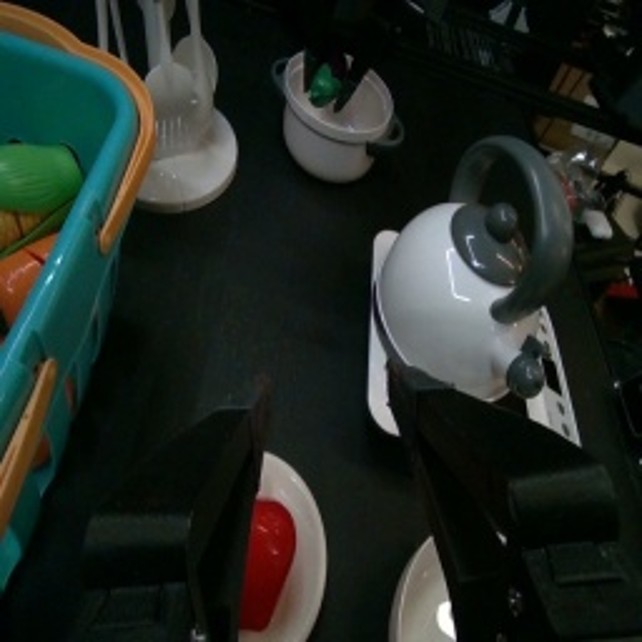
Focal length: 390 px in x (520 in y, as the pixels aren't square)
white plate visible? Answer: yes
Give the depth of the point at column 196, row 186 relative to the camera. Measure in meters. Answer: ~0.398 m
the depth at the point at column 209, row 314? Measure in meters. Answer: ~0.346 m
Locate the white kettle and estimate the distance from the camera (meters). Answer: column 452, row 299, 0.270 m
